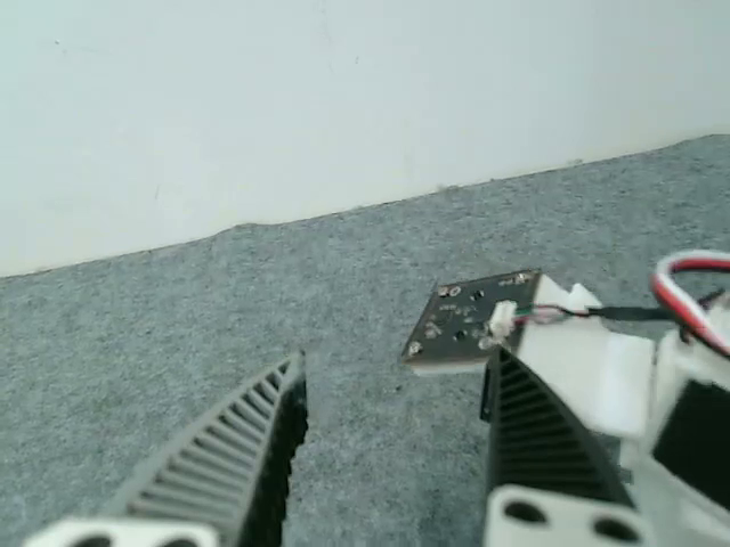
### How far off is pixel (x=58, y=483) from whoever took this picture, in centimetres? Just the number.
26.8

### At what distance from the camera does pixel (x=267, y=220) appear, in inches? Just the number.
17.9

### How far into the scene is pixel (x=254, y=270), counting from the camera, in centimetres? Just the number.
40.3

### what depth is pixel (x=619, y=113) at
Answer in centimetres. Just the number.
41.2

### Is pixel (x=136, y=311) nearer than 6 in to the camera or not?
No

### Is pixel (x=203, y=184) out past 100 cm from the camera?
No

